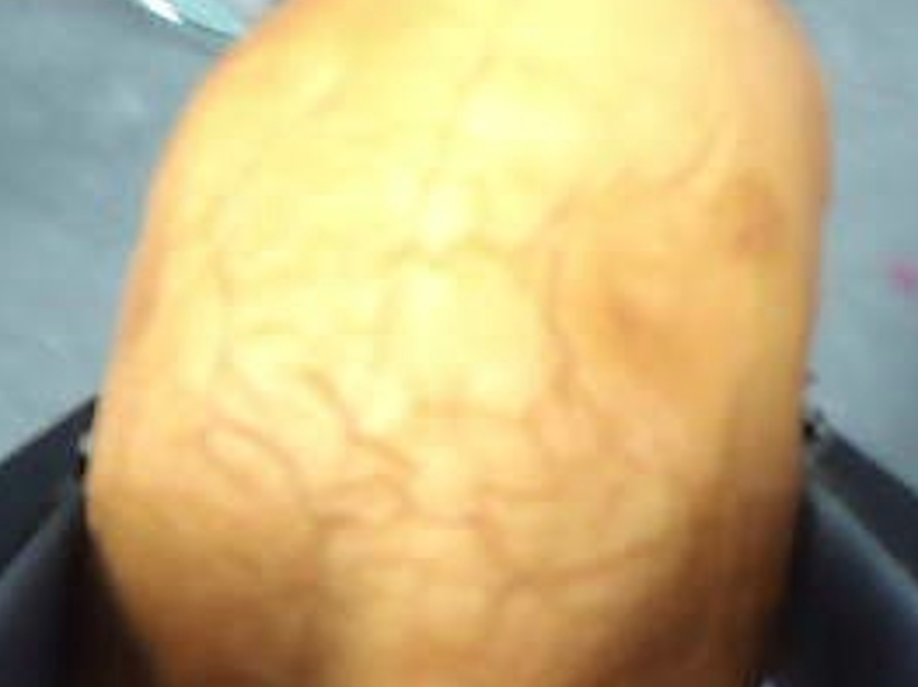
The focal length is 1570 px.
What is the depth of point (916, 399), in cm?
41.7
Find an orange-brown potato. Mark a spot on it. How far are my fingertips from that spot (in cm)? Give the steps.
Where the fingertips would meet: pixel (456, 437), depth ~ 13.4 cm
Orange-brown potato: pixel (448, 469), depth ~ 8.8 cm
Ahead = object depth - fingertip depth = 8.8 - 13.4 = -4.6 cm
Right of the fingertips ~ 0.0 cm
Down from the fingertips ~ -0.7 cm
Total distance = sqrt(ahead**2 + right**2 + down**2) = sqrt((-4.6)**2 + 0.0**2 + (-0.7)**2) = 4.7 cm
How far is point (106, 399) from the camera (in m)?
0.106
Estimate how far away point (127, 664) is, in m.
0.098
